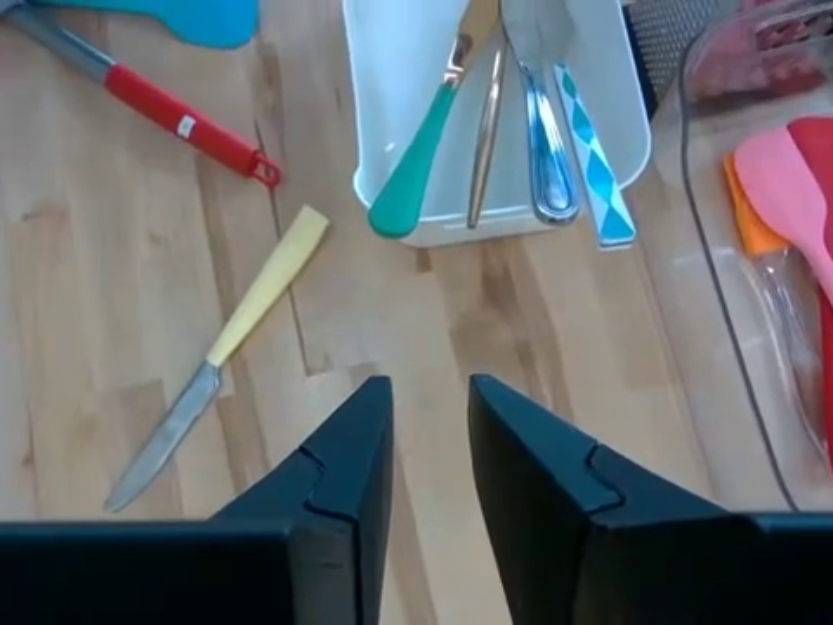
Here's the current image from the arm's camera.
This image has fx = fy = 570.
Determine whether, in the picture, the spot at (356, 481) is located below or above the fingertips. below
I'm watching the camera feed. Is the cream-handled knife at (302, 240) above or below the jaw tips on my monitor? above
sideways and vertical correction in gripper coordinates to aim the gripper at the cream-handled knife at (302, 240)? left by 6.0 centimeters; down by 2.4 centimeters
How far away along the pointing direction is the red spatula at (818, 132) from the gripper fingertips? 24.1 centimeters
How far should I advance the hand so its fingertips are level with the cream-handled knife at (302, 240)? 23.2 centimeters
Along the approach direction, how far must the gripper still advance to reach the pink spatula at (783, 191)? 21.8 centimeters
